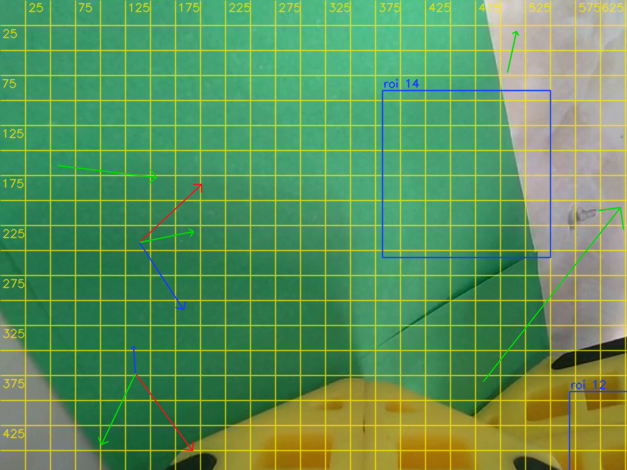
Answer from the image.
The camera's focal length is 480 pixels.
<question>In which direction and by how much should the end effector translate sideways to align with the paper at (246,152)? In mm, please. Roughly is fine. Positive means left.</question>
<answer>19</answer>
